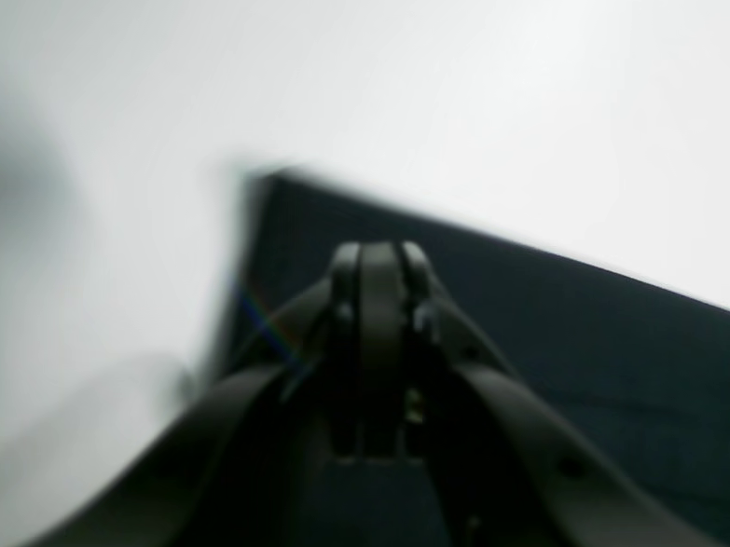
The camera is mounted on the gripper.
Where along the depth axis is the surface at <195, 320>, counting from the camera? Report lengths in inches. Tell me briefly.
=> Roughly 8.8 inches.
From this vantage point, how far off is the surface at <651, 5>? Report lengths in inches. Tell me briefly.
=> Estimated at 13.1 inches.
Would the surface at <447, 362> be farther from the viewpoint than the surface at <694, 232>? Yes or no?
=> no
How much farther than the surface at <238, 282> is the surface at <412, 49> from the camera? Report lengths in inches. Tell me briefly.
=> Looks like 1.8 inches.
